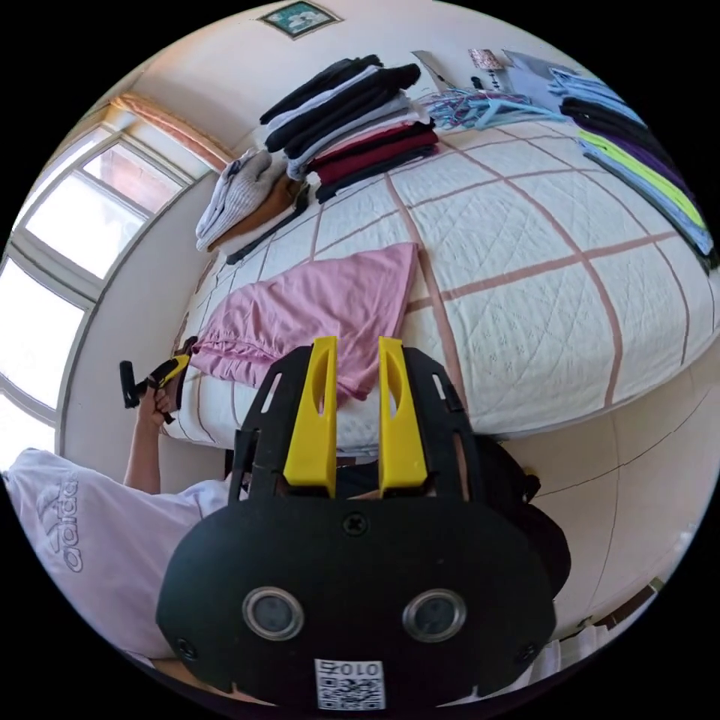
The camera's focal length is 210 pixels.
How far from the camera would you say the spot at [220, 235] is in centimeters? Round it. Return JSON.
Answer: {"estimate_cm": 51}
Does the camera see the spot at [532, 360] at a greater distance than the spot at [416, 475]? Return JSON.
Answer: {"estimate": true}
distance camera the spot at [289, 209]
Answer in centimeters. Round it. Return JSON.
Answer: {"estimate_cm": 49}
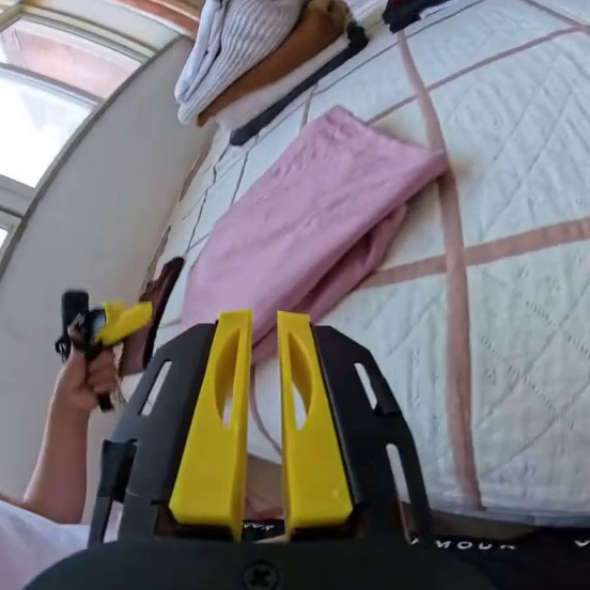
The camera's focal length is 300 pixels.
How far from the camera would you say the spot at [46, 155] is in centimeters? Round it. Return JSON.
Answer: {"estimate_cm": 107}
Does the camera see the spot at [484, 533] at a greater distance than the spot at [529, 413]? Return JSON.
Answer: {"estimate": true}
distance camera the spot at [323, 478]
Answer in centimeters. Round it. Return JSON.
Answer: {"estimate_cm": 6}
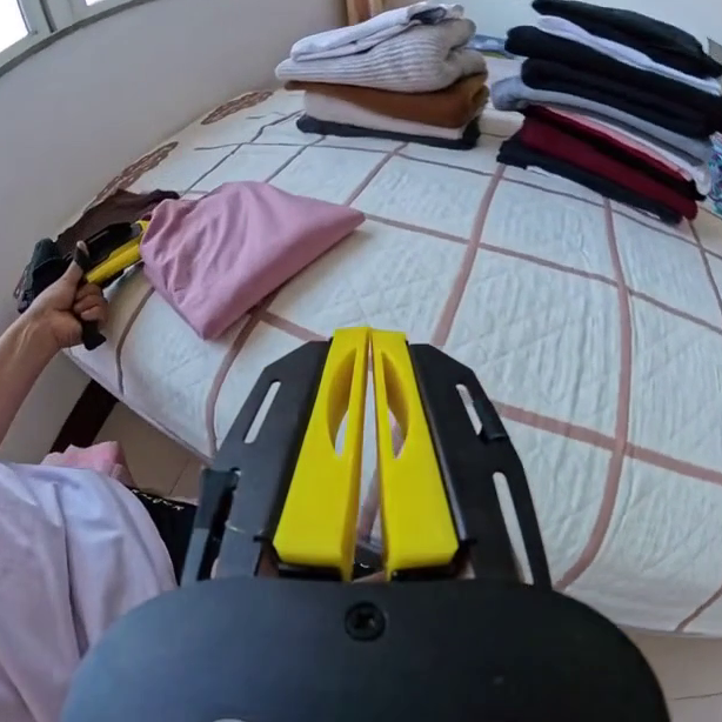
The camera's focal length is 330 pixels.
How far from the camera would you say the spot at [535, 550] is in centimeters? Round it. Return JSON.
Answer: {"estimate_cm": 6}
Does the camera see the spot at [331, 285] at a greater distance than the spot at [266, 461]? Return JSON.
Answer: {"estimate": true}
distance camera the spot at [204, 302]
Answer in centimeters. Round it. Return JSON.
Answer: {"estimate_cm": 34}
